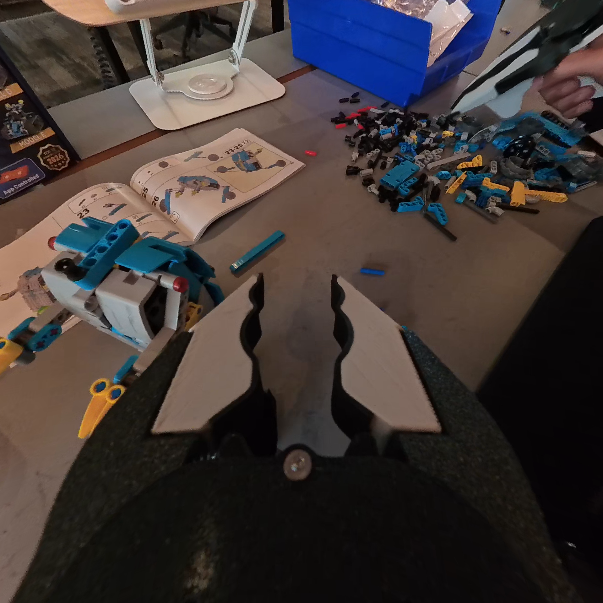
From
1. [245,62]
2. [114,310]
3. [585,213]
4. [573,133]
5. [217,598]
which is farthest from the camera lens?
[245,62]

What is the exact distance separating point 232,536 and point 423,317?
0.239 metres

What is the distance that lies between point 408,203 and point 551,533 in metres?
0.300

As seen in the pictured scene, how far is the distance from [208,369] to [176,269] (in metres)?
0.081

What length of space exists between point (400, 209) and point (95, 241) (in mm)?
294

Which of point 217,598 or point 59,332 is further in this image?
point 59,332

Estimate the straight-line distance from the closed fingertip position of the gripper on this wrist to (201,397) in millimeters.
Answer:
97

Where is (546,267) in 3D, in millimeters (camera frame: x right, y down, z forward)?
(264, -37, 273)

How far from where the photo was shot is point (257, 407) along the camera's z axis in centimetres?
7.3

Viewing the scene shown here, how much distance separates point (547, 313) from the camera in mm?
231

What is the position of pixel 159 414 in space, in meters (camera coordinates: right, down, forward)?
(-0.036, 0.029, 0.065)

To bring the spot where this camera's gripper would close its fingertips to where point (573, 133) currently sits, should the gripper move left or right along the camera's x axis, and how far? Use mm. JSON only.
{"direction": "right", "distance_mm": 398}

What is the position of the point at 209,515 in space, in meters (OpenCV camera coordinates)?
(-0.016, 0.038, 0.045)

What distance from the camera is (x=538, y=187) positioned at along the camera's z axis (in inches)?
12.78

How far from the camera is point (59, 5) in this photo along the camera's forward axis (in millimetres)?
243

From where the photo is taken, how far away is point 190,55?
1899mm

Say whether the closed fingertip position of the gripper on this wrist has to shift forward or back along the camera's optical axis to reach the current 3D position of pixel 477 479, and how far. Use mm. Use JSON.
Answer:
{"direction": "back", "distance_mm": 99}

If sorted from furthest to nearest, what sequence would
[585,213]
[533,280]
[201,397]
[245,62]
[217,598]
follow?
1. [245,62]
2. [585,213]
3. [533,280]
4. [201,397]
5. [217,598]

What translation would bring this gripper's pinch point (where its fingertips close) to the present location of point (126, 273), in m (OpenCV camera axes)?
(-0.087, 0.001, -0.027)

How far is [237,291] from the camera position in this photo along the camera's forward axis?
116 mm

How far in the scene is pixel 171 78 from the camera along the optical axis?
1.419 ft

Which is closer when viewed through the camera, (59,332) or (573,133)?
(59,332)

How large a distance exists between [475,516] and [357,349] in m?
0.047

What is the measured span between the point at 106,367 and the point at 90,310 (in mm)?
122

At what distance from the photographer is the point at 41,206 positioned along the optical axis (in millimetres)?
296

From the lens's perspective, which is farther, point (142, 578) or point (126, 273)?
point (126, 273)

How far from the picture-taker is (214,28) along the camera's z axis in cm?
192.5
